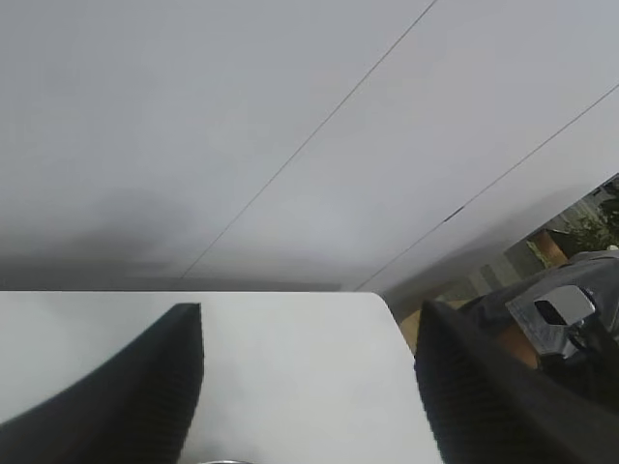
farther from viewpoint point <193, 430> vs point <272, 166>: point <272, 166>
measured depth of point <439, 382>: 4.2 inches
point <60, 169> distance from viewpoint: 18.8 inches
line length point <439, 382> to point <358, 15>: 16.5 inches
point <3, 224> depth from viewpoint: 20.1 inches
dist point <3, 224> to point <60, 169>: 3.8 inches
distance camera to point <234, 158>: 22.3 inches
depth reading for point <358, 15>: 18.2 inches
